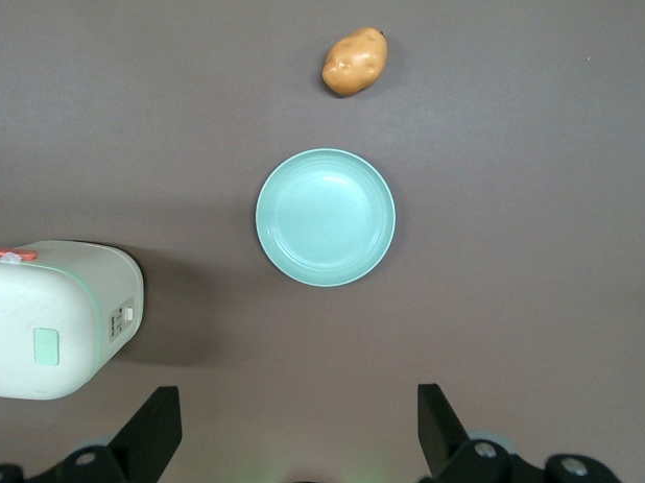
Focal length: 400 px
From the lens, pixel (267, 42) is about 55 centimeters away.
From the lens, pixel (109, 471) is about 9 centimeters away.
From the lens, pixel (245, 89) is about 57 centimeters away.
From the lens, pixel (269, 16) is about 55 centimeters away.
